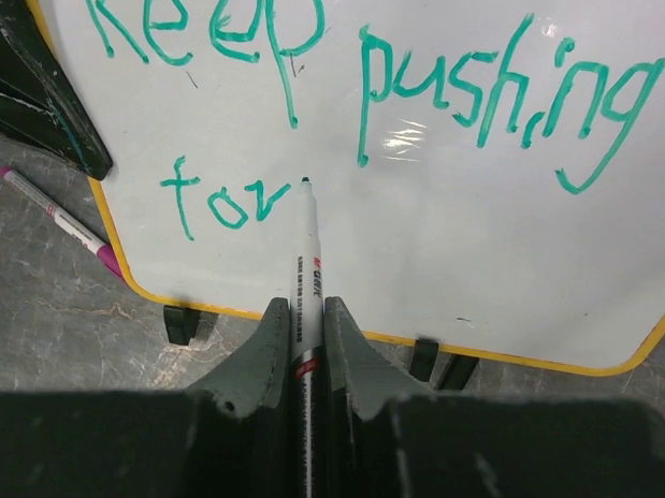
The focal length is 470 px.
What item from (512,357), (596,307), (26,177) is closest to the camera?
(596,307)

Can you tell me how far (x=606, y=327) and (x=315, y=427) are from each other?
204 millimetres

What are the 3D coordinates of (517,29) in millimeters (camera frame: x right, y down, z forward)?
(65, -77, 165)

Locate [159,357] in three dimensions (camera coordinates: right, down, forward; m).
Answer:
(-0.118, 0.074, 0.310)

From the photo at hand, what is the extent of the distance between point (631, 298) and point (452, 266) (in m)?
0.087

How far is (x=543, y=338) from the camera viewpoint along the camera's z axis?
0.257 meters

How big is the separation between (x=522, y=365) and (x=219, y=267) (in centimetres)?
19.7

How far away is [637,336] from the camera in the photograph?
244 mm

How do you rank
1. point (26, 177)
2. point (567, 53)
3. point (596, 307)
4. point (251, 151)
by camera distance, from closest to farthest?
point (567, 53) < point (251, 151) < point (596, 307) < point (26, 177)

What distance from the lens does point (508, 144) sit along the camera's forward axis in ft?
0.629

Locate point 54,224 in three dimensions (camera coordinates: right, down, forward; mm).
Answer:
(-201, -17, 324)

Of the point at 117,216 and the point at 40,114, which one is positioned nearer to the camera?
the point at 40,114

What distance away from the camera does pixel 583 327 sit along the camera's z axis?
0.247 m

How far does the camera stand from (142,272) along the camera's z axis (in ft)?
0.905

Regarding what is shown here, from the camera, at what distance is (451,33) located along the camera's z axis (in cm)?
16.9

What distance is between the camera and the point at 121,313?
0.314 meters

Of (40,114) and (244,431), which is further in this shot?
(40,114)

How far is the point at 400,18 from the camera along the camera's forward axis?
0.168 metres

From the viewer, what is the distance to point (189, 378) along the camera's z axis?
1.007 ft

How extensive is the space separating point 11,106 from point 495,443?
24.7cm

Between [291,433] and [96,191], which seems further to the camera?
[96,191]

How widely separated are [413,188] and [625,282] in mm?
113

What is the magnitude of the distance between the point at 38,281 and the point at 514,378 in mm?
331
